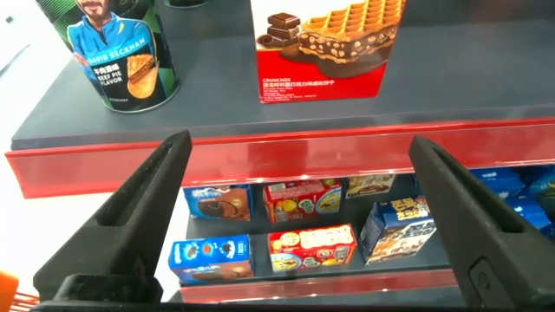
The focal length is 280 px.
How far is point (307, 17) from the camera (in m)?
0.178
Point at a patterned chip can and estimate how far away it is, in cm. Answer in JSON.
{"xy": [108, 29], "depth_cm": 18.7}
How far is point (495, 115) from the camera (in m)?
0.217
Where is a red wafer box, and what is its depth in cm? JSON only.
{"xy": [323, 246], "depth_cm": 48.0}
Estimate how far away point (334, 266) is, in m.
0.524
